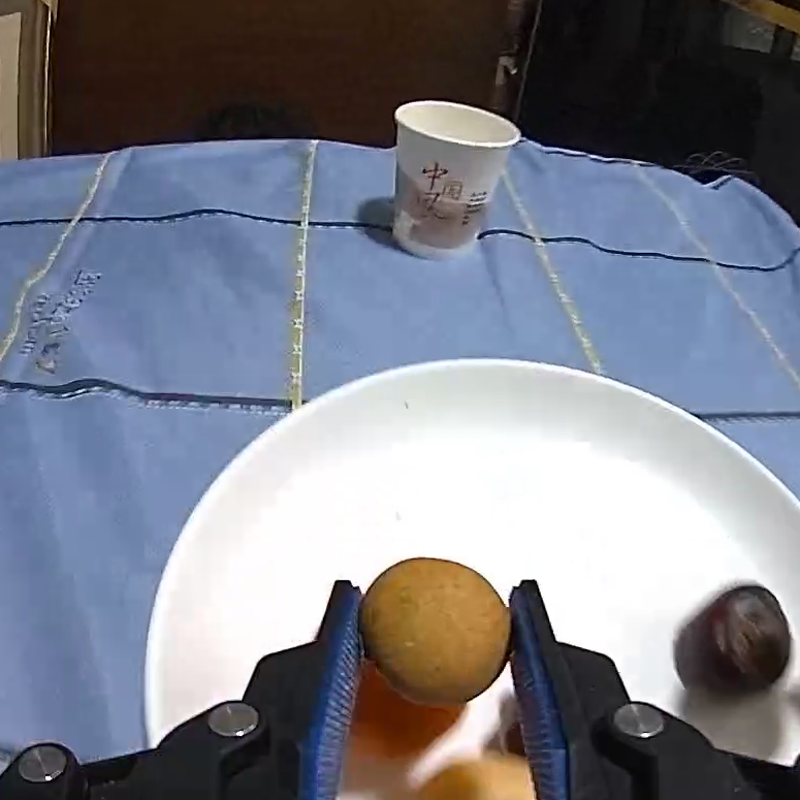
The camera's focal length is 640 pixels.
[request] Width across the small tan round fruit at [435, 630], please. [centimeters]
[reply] 2.6
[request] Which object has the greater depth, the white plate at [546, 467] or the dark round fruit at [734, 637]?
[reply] white plate
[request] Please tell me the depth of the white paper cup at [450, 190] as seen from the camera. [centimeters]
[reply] 34.1
